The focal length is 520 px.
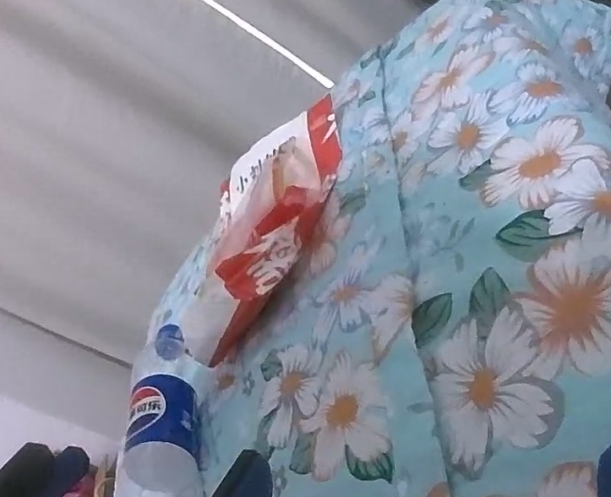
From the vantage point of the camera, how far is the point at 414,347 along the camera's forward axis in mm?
236

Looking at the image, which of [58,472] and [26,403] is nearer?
[58,472]

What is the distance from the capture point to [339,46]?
1147mm

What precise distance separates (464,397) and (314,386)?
103 mm

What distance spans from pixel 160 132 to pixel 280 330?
1.021 m

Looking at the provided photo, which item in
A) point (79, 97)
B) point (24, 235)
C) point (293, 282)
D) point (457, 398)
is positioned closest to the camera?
point (457, 398)

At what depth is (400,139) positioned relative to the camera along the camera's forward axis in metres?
0.373

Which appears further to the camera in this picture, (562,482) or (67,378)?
(67,378)

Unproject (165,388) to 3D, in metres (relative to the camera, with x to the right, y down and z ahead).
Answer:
(-0.121, 0.111, 0.413)

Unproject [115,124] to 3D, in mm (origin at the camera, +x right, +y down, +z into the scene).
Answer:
(-486, -315, 1224)

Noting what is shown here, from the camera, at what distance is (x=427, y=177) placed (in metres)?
0.318

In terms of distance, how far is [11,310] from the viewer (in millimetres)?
1425

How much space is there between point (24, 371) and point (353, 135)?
1.337 meters

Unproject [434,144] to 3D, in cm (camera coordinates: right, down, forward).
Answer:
(8.2, -6.9, 33.0)

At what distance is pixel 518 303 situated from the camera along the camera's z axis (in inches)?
8.15

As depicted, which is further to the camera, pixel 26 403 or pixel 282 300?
pixel 26 403

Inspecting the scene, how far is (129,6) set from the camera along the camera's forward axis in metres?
1.043

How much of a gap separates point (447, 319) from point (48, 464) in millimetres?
194

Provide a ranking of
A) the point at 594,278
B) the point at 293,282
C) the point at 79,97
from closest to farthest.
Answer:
the point at 594,278 → the point at 293,282 → the point at 79,97

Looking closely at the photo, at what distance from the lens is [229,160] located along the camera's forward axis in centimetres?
132.0

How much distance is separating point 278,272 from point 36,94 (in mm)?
1107

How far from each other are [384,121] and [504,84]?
12.3 cm

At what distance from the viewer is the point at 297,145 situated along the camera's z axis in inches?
17.81
